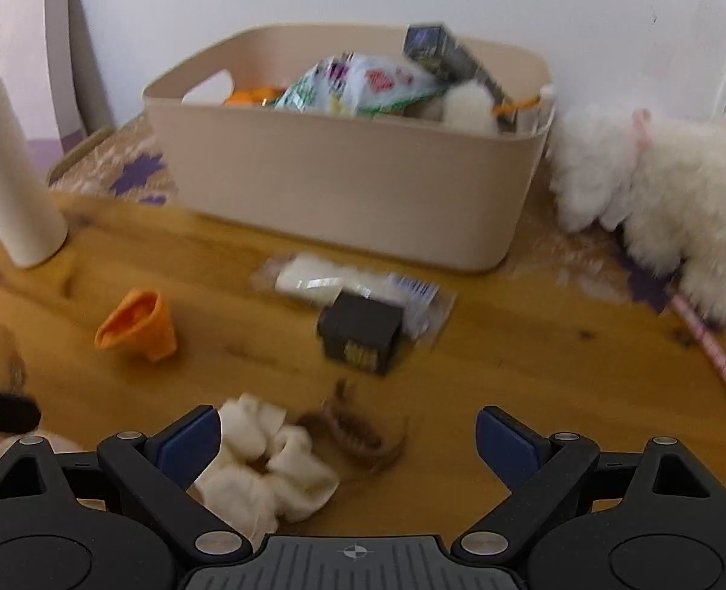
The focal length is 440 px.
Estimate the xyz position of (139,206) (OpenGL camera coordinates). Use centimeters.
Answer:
(-21.1, 8.5, -38.3)

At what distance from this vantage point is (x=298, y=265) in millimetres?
300

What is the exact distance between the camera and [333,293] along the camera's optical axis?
28.0cm

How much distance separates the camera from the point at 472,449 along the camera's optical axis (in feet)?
0.751

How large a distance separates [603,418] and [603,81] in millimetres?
312

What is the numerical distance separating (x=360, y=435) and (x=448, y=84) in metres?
0.229

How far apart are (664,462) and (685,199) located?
27.4 centimetres

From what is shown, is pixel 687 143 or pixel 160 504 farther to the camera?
pixel 687 143

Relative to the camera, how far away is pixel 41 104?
47.4 cm

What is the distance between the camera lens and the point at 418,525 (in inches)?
7.96

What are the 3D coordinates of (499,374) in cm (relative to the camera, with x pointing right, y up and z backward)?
(8.2, -4.8, -26.0)

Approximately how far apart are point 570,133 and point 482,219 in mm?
154

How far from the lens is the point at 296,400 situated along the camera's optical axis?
0.251m

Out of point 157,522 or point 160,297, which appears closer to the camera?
point 157,522

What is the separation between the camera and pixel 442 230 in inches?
10.97

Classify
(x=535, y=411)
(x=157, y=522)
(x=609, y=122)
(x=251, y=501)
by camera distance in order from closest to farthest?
(x=157, y=522) → (x=251, y=501) → (x=535, y=411) → (x=609, y=122)

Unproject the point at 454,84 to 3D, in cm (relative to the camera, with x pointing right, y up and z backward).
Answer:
(6.2, 14.1, -27.6)

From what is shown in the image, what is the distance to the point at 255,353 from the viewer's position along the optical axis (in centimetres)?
27.2

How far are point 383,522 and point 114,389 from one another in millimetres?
185

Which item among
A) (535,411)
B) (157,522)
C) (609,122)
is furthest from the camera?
(609,122)

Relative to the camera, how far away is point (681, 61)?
30.0 cm

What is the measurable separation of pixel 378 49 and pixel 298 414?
33.3 cm

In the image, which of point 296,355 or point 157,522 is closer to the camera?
point 157,522
